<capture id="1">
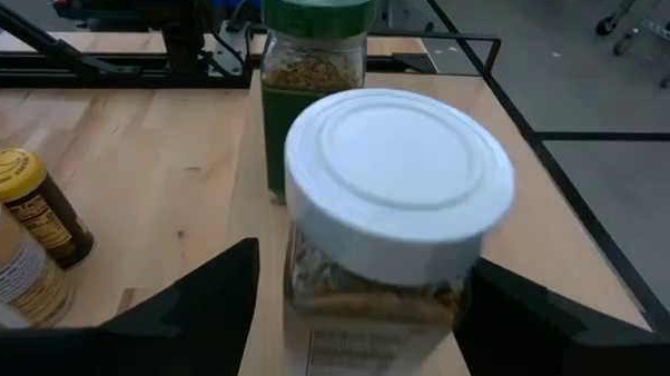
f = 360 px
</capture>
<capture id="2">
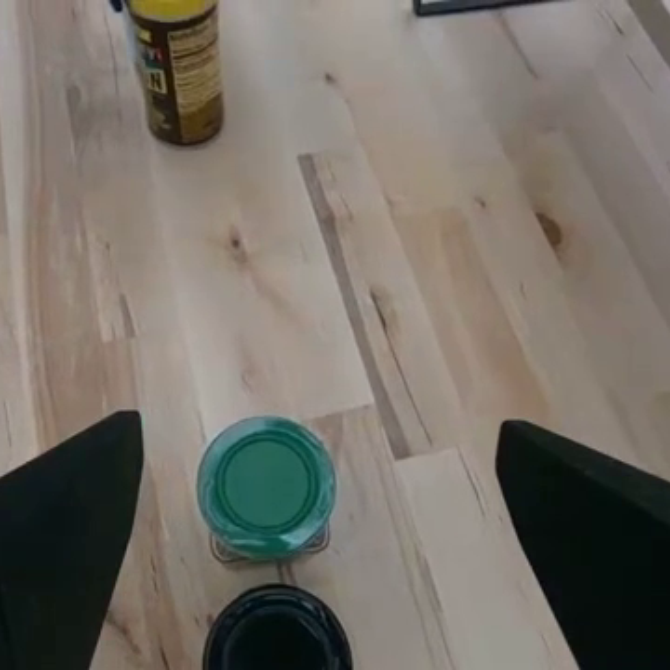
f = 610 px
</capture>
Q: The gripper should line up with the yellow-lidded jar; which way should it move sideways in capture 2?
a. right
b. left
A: b.
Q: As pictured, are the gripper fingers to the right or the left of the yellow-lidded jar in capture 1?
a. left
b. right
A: b.
